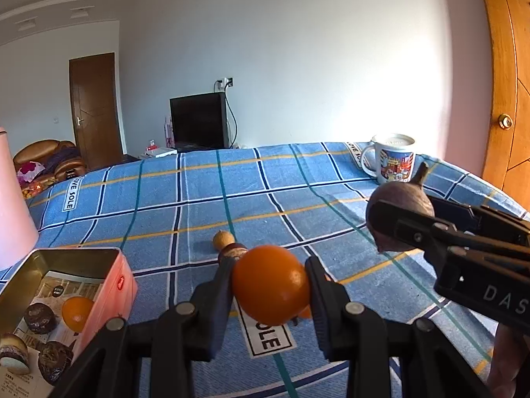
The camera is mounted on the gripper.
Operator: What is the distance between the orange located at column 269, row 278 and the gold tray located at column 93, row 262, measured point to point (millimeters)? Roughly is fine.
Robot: roughly 217 millimeters
